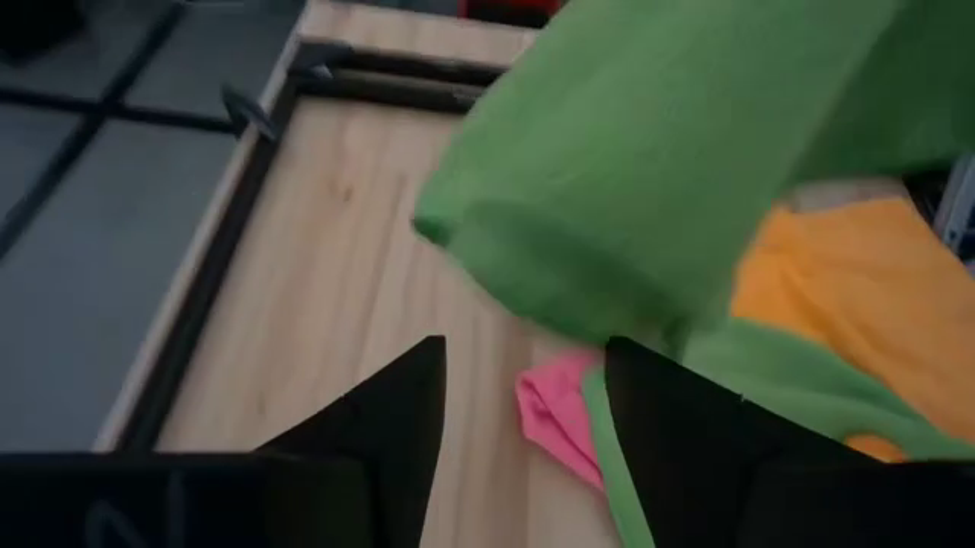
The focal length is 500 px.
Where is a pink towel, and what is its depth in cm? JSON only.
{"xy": [550, 382], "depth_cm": 38.2}
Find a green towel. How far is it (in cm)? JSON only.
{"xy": [767, 364], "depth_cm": 43.0}
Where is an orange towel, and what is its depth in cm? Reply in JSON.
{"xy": [850, 279], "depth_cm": 49.2}
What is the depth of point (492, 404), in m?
0.397
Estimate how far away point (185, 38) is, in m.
1.823
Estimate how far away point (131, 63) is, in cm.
172.5
